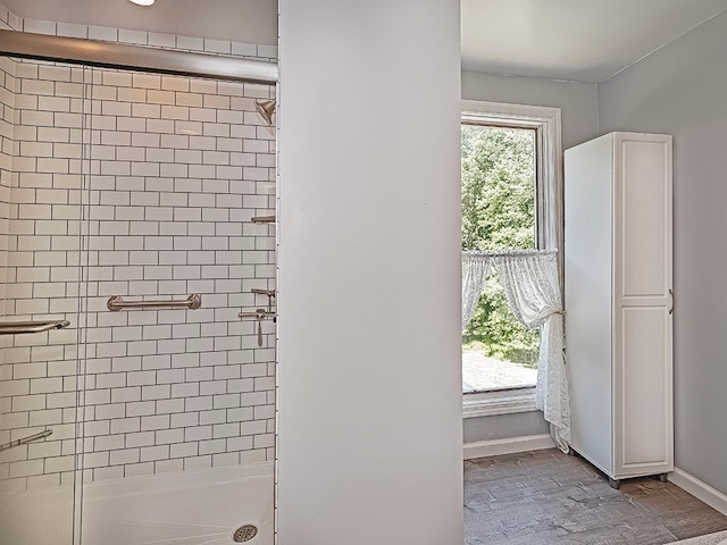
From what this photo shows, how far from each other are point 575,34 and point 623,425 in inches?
86.3

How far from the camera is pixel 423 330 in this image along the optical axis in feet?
4.12

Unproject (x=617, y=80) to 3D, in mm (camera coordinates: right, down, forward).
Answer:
(1681, -1275, 2893)

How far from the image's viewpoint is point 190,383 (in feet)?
5.72

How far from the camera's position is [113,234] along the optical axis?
1.67 meters

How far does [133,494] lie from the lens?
1571 mm

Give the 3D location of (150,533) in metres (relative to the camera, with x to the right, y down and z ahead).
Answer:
(-0.73, 0.89, 1.49)

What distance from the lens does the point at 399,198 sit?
1232 mm

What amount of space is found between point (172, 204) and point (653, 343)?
103 inches

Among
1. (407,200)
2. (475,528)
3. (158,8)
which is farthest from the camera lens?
(475,528)

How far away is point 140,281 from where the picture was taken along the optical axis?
1704 mm

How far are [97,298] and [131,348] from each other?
0.23 meters

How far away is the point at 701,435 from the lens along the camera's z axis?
234 centimetres

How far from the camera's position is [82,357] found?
5.40 feet

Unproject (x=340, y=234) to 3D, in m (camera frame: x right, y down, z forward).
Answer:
(-0.06, -0.10, 1.20)

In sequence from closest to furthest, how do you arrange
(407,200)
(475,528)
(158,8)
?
(407,200)
(158,8)
(475,528)

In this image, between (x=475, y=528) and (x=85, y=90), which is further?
(x=475, y=528)

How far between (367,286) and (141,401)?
1.10 m

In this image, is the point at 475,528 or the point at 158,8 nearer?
the point at 158,8

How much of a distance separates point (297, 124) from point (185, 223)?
799 mm

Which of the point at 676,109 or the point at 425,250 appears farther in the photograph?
the point at 676,109

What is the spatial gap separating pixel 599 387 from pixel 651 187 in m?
1.19

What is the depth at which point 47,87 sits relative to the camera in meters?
1.50
